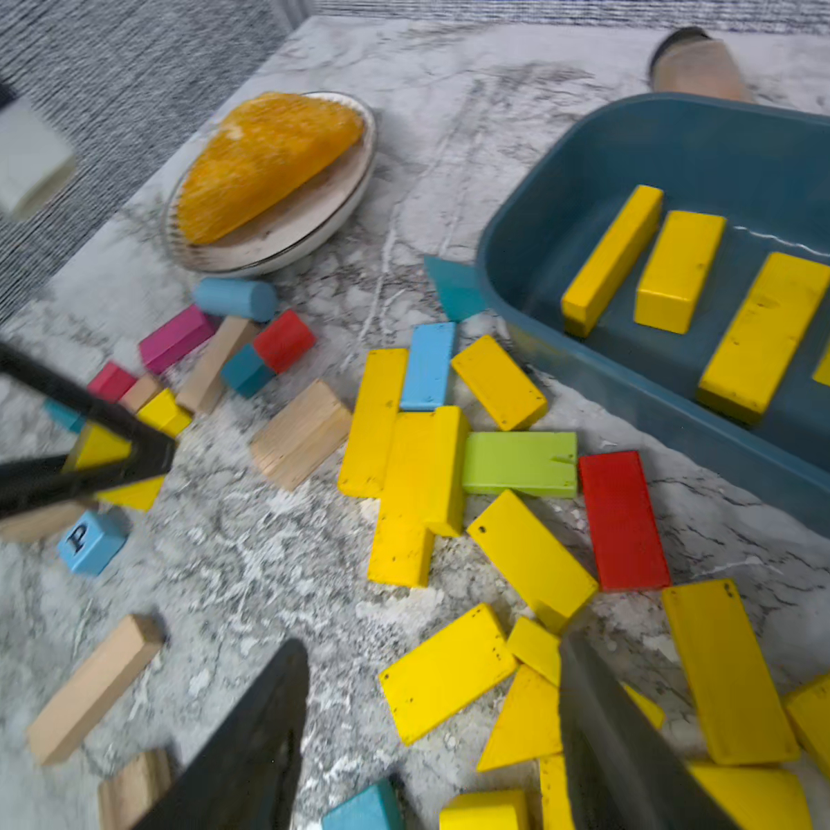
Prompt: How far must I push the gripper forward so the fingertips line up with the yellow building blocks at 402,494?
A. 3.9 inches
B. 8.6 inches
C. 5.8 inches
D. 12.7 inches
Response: C.

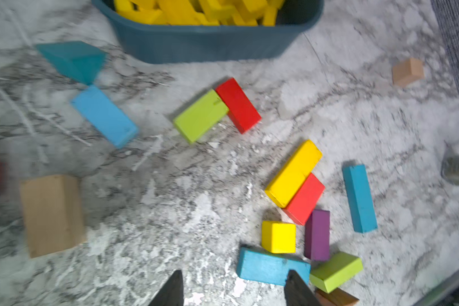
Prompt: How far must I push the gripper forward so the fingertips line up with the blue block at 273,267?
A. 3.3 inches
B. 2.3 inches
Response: A.

